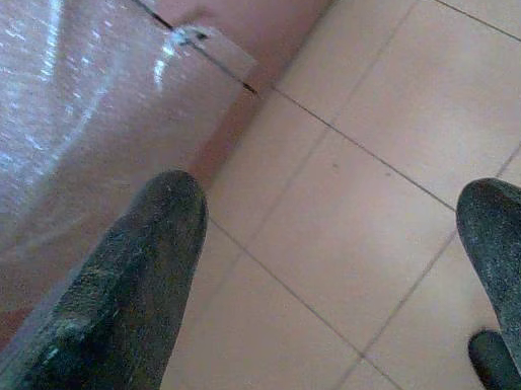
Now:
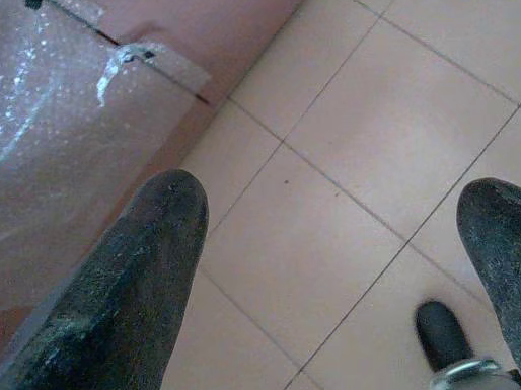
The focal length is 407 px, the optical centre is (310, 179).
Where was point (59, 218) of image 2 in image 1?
[120, 205]
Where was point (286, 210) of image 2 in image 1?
[336, 194]
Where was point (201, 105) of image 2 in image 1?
[248, 94]
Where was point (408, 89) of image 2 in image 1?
[455, 64]
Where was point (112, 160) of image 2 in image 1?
[167, 147]
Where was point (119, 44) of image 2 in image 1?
[173, 27]
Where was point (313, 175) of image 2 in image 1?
[362, 158]
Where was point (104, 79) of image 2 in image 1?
[161, 63]
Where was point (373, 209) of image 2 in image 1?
[426, 187]
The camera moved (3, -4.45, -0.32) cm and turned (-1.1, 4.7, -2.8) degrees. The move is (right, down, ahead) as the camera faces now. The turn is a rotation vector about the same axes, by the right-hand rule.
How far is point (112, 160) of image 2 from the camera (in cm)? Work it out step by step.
Same point in image 1: (167, 147)
Lens distortion: small
Corrected for the turn = (167, 147) rotated by (1.1, -4.7, 2.8) degrees = (130, 130)
Disparity in y = 130 - 160 = -30 px
Pixels from centre = 130 - 179 = -49 px
Depth = (focal length * move down - pixels from centre * move ahead) / disparity = (407 * (-4.45) - (-49) * (-0.32)) / (-30) = (-1811.15 - 15.68) / (-30) = -1826.83 / (-30) = 60.9 cm
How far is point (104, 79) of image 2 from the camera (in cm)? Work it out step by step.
Same point in image 1: (161, 63)
Lens distortion: small
Corrected for the turn = (161, 63) rotated by (1.1, -4.7, 2.8) degrees = (127, 42)
Disparity in y = 42 - 79 = -37 px
Pixels from centre = 42 - 179 = -137 px
Depth = (focal length * move down - pixels from centre * move ahead) / disparity = (407 * (-4.45) - (-137) * (-0.32)) / (-37) = (-1811.15 - 43.84) / (-37) = -1854.99 / (-37) = 50.1 cm
